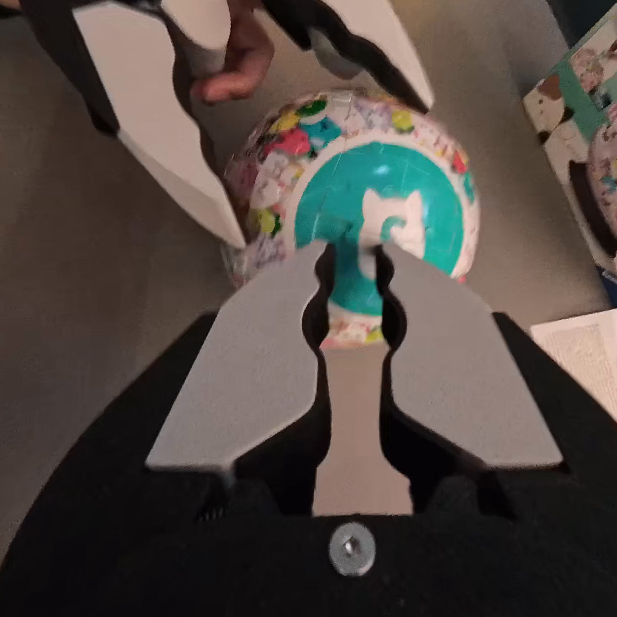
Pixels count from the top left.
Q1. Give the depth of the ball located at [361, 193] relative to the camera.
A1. It's about 14.0 centimeters away.

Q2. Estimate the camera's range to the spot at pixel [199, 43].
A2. 15.8 centimeters from the camera.

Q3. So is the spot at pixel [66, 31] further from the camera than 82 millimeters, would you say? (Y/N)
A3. Y

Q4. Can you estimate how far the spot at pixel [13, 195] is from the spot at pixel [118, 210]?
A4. My estimate is 5.7 centimeters.

